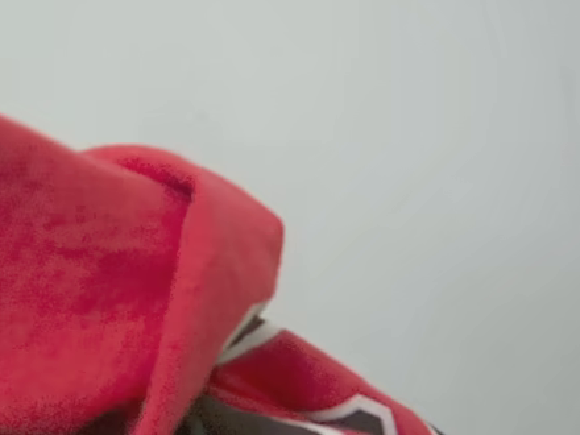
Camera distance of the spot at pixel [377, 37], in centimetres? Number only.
58.2
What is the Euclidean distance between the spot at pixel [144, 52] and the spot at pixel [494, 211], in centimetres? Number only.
32.5
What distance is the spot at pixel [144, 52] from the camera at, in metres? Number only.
0.530
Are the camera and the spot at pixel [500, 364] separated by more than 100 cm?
No.
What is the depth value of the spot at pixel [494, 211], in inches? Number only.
24.0
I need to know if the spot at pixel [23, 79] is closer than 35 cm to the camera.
No.
